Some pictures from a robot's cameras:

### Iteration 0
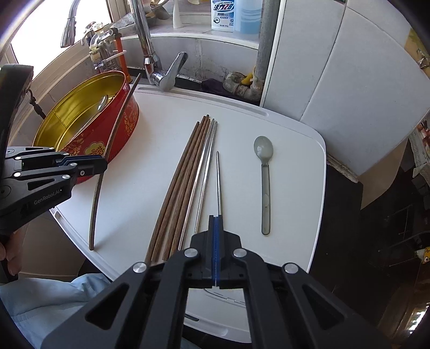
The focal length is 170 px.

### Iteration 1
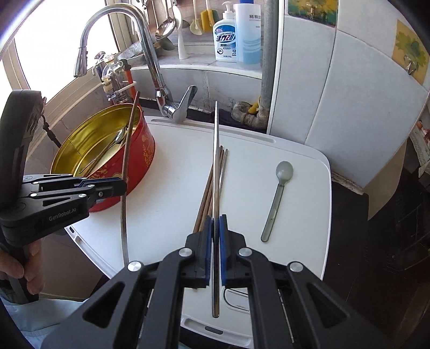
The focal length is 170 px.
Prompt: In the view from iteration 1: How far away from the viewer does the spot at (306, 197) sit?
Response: About 0.252 meters

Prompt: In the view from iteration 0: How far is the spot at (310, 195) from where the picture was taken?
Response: About 0.221 meters

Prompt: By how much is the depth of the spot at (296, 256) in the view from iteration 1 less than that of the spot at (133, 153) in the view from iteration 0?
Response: 0.059 meters

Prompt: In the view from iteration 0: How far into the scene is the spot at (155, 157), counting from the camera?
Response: About 0.252 meters

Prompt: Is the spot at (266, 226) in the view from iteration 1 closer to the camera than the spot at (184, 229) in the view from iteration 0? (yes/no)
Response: No

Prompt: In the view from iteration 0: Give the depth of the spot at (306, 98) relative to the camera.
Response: About 0.248 meters

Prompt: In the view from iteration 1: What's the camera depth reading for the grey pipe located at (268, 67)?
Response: About 0.257 meters

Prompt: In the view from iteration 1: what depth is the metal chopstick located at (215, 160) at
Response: About 0.160 meters

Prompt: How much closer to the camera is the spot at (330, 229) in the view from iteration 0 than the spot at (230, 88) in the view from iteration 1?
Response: 0.148 meters

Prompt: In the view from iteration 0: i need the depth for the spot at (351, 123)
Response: About 0.215 meters

